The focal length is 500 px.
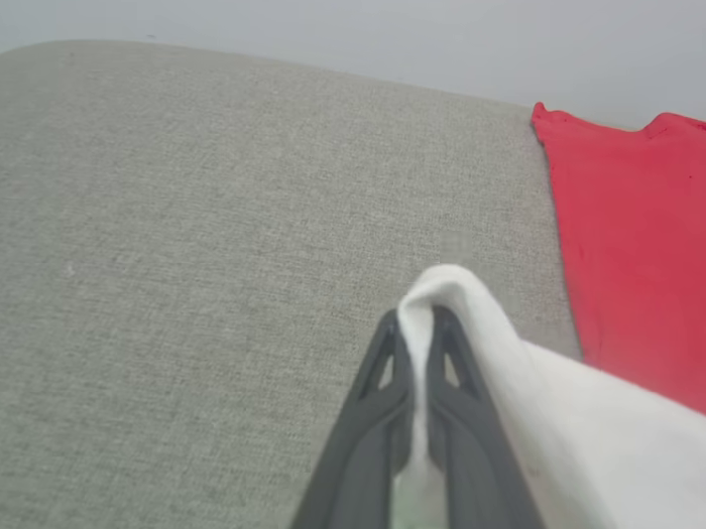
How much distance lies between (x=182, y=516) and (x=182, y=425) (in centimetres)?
2.7

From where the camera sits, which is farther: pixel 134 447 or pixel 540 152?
pixel 540 152

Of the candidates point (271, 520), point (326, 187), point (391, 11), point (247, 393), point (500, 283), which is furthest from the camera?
point (391, 11)

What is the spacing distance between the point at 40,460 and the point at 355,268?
11.9 centimetres

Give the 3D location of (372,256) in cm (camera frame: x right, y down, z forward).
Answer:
(0.9, -0.4, 21.2)

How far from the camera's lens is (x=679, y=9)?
0.428 metres

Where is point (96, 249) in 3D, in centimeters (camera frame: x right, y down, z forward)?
(-10.0, -0.6, 21.2)

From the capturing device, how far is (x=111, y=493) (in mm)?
144

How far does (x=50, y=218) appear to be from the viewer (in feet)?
0.744

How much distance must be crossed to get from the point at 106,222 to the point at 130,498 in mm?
123

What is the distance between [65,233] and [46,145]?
0.258ft

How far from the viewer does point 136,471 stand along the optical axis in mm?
149

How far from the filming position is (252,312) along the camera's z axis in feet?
0.620

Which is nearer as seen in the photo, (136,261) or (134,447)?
(134,447)

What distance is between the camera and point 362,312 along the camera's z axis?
189 mm

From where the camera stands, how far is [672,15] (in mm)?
434

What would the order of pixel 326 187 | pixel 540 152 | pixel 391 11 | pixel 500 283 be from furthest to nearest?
1. pixel 391 11
2. pixel 540 152
3. pixel 326 187
4. pixel 500 283

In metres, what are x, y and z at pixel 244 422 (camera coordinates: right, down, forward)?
(-0.033, 0.049, 0.158)

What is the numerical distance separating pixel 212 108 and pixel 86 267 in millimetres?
139

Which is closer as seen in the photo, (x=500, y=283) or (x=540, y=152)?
(x=500, y=283)

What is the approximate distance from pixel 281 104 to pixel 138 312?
6.99 inches

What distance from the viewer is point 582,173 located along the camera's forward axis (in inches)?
10.81

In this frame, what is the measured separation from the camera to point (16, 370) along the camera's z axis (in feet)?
0.563
